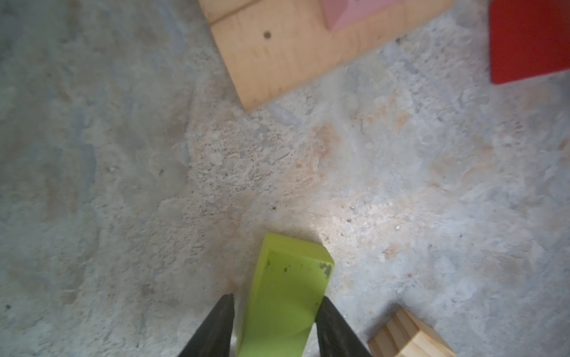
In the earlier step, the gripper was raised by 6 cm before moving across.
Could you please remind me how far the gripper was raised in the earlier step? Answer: The gripper was raised by 6 cm in the earlier step.
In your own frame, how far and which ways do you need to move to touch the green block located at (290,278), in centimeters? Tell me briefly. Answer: Move 0.7 centimeters right, 2.1 centimeters up and 0.4 centimeters back.
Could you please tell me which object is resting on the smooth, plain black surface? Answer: The surface is mottled grey, not black.
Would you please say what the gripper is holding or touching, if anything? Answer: It appears to be gripping a green block.
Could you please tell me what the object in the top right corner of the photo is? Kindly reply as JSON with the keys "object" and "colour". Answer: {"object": "block", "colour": "red"}
